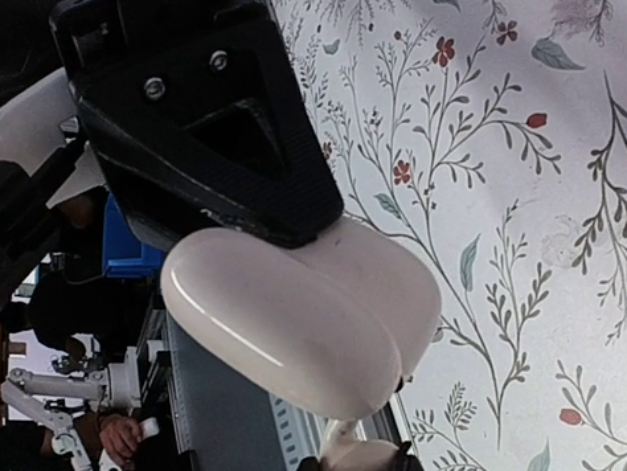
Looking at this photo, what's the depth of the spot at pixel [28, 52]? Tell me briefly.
The distance from the camera to the spot at pixel [28, 52] is 16.3 centimetres.

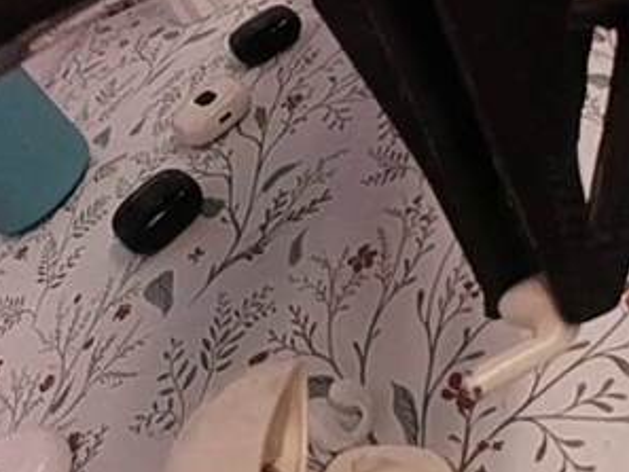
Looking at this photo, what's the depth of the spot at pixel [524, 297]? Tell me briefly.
The distance from the camera to the spot at pixel [524, 297] is 13.8 centimetres.

